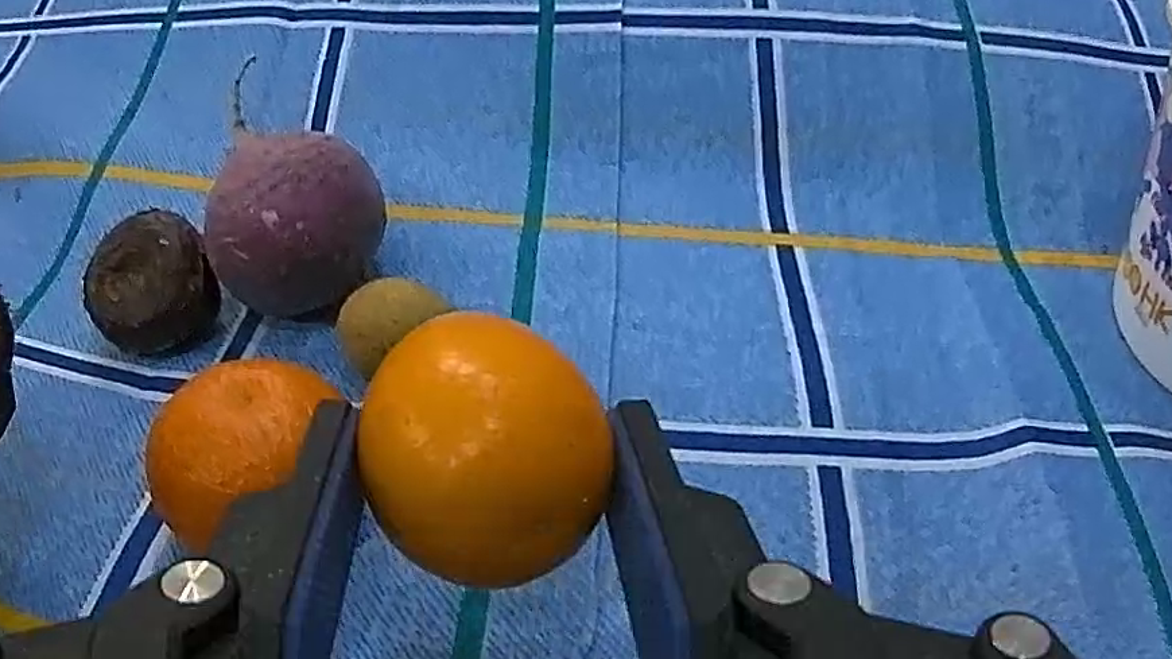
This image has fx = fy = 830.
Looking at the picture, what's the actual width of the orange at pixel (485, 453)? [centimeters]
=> I'd say 3.6 centimeters.
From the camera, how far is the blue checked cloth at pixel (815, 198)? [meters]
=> Close to 0.248 meters.
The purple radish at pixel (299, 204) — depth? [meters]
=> Depth: 0.205 meters.
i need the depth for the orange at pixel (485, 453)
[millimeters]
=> About 99 millimeters from the camera.
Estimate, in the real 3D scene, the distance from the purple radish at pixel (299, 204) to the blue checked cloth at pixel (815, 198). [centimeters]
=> I get 15.8 centimeters.
